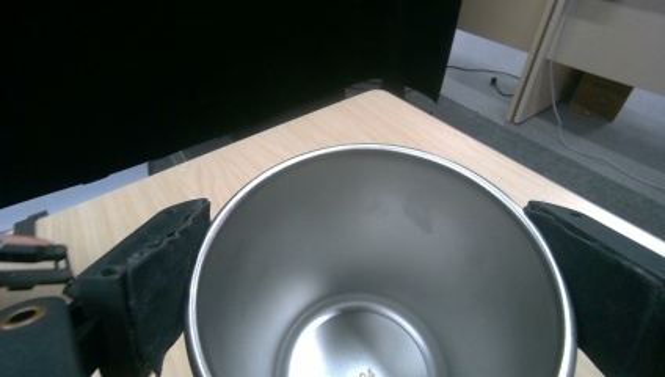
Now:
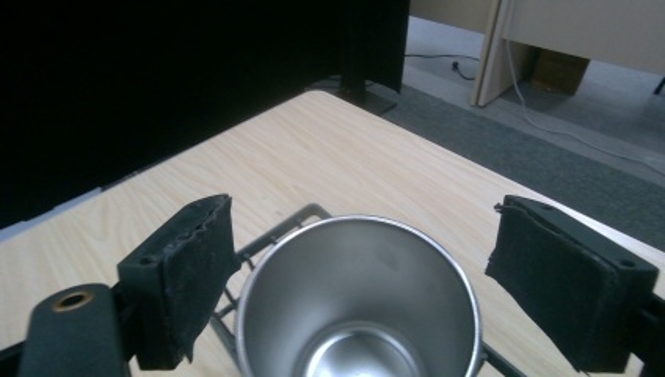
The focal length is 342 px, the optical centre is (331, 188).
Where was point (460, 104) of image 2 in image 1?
[495, 119]
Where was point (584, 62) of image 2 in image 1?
[626, 89]
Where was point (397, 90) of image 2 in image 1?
[434, 99]
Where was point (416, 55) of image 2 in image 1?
[455, 67]
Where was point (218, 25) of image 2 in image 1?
[283, 22]
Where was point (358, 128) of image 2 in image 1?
[417, 126]
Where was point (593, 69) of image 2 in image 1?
[635, 98]
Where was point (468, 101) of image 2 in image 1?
[503, 116]
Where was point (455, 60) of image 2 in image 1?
[494, 76]
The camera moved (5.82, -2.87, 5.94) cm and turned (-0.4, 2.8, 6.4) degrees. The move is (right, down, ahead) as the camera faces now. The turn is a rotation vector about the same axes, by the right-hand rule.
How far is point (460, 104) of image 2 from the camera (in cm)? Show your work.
Same point in image 1: (495, 119)
Lens distortion: small
Without the rotation = (495, 119) rotated by (0.4, -2.8, -6.4) degrees = (467, 101)
Parallax in x = 467 - 460 = 7 px, too small to triangulate
Estimated depth ≈ 167.4 cm
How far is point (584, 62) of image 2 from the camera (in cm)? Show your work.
Same point in image 1: (626, 89)
Lens distortion: small
Without the rotation = (626, 89) rotated by (0.4, -2.8, -6.4) degrees = (586, 60)
Parallax in x = 586 - 584 = 2 px, too small to triangulate
Estimated depth ≈ 154.7 cm
